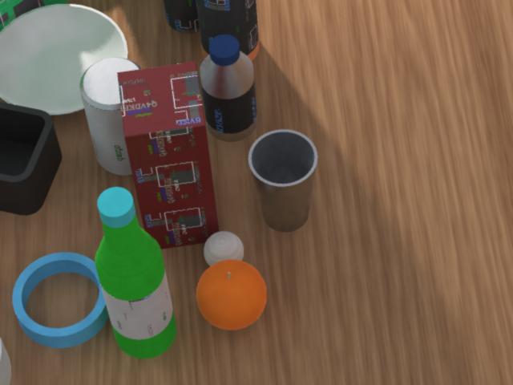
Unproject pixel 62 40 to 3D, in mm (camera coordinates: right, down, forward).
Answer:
(-215, -169, 1580)

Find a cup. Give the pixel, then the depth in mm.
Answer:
[284, 167], 1424 mm

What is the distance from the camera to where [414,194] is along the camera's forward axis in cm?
145.4

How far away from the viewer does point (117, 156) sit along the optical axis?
57.03 inches

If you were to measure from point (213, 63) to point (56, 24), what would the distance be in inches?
9.75

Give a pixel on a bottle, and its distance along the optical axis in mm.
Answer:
(133,279), 1245 mm

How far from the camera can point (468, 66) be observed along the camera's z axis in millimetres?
1541

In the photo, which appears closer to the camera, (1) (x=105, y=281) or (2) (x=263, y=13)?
(1) (x=105, y=281)

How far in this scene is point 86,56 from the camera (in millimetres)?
1568

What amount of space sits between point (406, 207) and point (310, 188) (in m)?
0.120

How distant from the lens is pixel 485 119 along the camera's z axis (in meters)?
1.502

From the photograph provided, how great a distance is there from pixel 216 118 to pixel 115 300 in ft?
0.901

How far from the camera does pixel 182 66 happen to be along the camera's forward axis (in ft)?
4.283

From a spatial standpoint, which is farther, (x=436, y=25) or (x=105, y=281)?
(x=436, y=25)

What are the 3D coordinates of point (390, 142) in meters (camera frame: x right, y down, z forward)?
(0.141, -0.053, 1.491)

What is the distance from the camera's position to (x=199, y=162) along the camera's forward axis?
51.76 inches

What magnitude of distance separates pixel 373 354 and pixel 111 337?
0.254m

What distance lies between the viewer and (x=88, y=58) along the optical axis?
1566 millimetres
